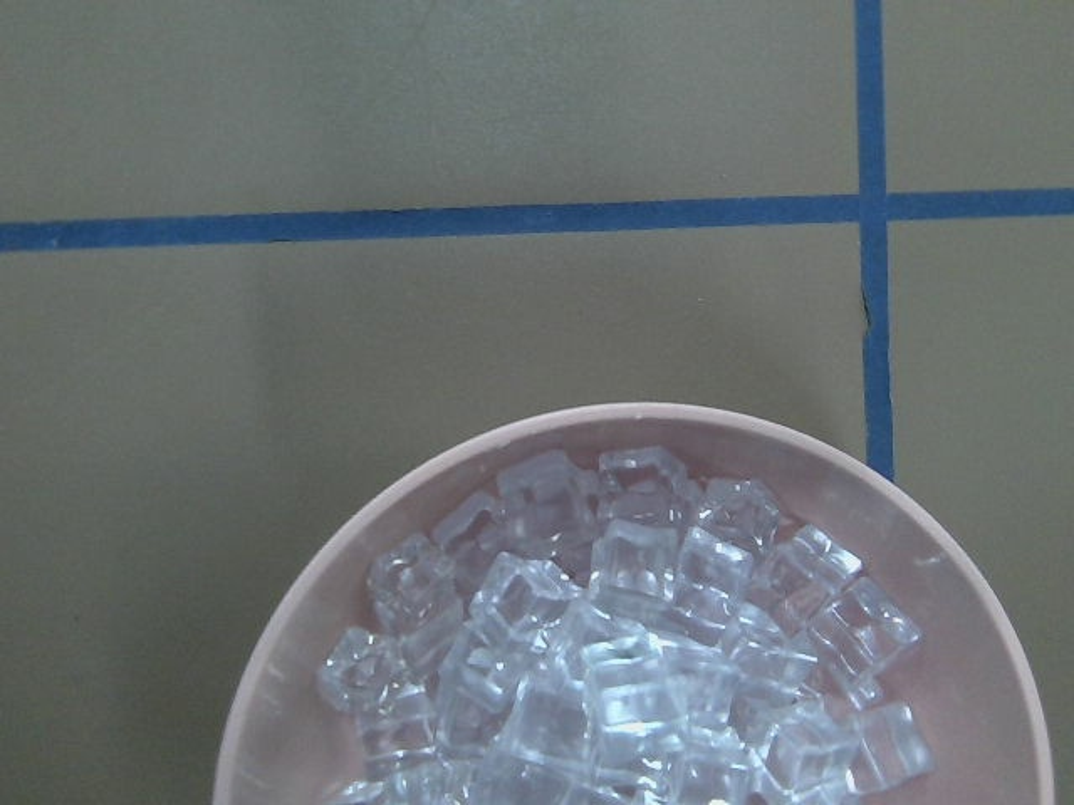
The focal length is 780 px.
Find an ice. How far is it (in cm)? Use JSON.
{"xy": [808, 571], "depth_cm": 23.0}
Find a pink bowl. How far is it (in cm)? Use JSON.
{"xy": [289, 750], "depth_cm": 20.8}
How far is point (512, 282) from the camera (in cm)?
27.6
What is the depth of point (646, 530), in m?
0.22
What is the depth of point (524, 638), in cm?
22.6
